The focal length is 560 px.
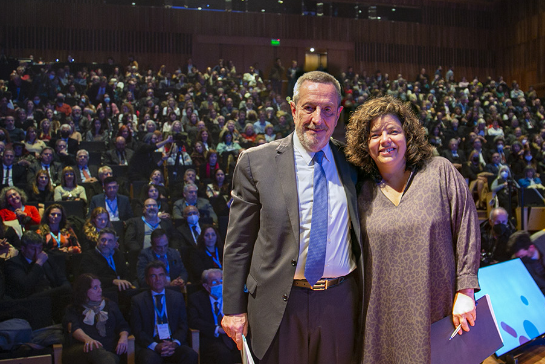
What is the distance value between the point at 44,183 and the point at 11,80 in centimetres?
482

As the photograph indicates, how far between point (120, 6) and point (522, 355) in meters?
12.7

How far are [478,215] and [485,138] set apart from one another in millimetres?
2286

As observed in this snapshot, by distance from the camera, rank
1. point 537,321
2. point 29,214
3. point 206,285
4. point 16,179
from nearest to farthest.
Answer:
point 537,321
point 206,285
point 29,214
point 16,179

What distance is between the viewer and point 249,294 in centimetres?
137

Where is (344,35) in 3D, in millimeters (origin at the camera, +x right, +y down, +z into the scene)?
(1864, -3804, 14286)

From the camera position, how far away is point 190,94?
823 cm

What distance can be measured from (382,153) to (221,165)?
4431mm

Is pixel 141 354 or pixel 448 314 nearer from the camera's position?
pixel 448 314

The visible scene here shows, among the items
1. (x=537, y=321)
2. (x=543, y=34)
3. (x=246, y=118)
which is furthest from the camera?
(x=543, y=34)

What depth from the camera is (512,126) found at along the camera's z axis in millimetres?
8107

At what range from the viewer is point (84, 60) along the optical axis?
1332 centimetres

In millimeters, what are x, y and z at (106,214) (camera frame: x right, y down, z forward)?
(-1056, 207, 3709)

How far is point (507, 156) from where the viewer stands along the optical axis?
6.60m

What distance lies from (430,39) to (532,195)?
10099mm

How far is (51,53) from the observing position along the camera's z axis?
13180 mm

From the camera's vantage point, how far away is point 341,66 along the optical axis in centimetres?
1420

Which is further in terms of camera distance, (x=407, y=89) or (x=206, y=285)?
(x=407, y=89)

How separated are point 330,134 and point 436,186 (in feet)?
0.94

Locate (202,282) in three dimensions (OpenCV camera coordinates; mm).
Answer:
(-415, 603, 3409)

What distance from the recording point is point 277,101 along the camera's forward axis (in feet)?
29.2

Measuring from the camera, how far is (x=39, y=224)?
416 cm
